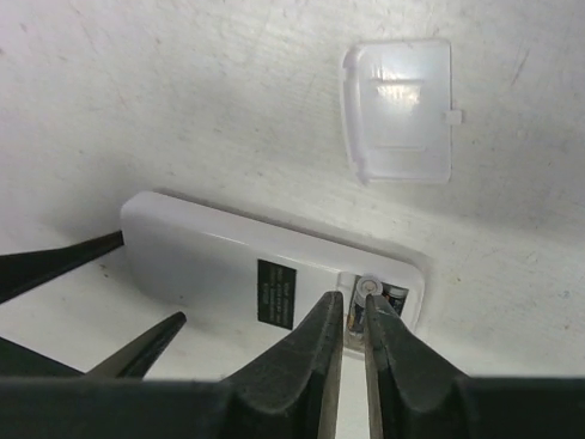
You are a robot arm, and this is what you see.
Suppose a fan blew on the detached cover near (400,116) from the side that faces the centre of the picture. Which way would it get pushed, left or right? right
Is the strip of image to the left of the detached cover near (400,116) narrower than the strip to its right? no
